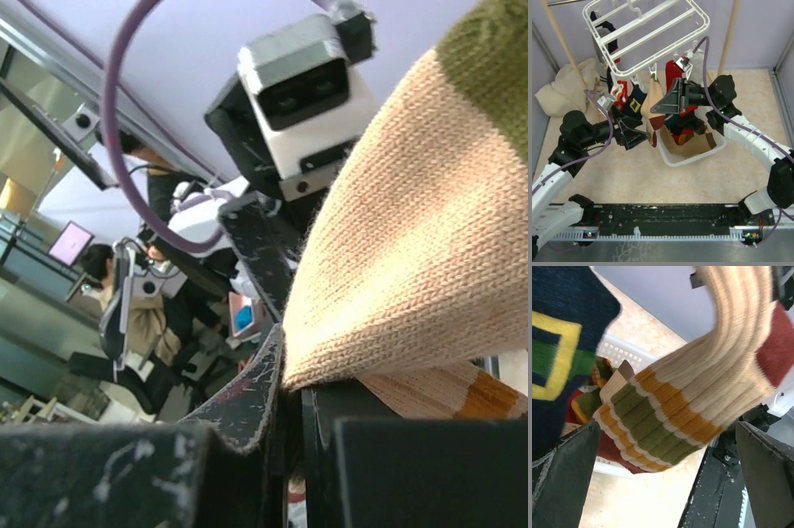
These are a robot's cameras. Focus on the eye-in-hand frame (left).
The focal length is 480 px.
Comparing how far the spot at pixel (153, 34) and the spot at pixel (331, 402) are from the camera, the farther is the spot at pixel (153, 34).
For the spot at pixel (439, 326) versus the spot at pixel (187, 211), closer to the camera is the spot at pixel (439, 326).
Measured from the camera, the spot at pixel (323, 131) is 9.1 inches away.
The depth of the spot at pixel (364, 389) is 3.6 inches.
As the crow flies, the beige sock at (443, 252) to the spot at pixel (153, 34) is 29.4 inches.
The estimated depth of the beige sock at (443, 252) from the camera is 3.4 inches.
From the lens, the spot at pixel (527, 119) is about 3.1 inches away.
